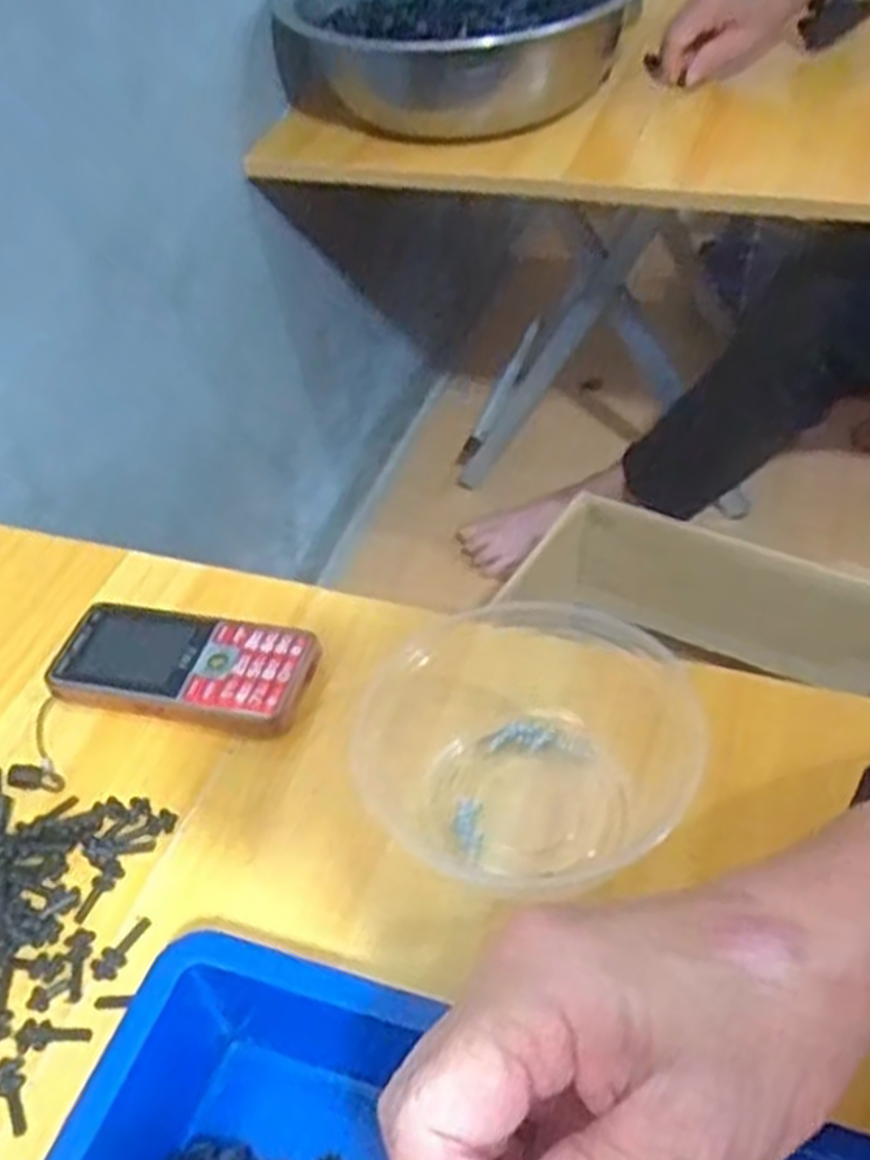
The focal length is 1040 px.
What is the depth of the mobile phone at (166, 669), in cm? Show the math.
Edges: (60, 649), (306, 687)
True size across the line of sight ≈ 12.3 cm
Size in the image = √((306 − 60)² + (687 − 649)²) = 249 px
Depth = focal length × true size / size in the image = 1040 × 12.3 / 249 = 51.4 cm
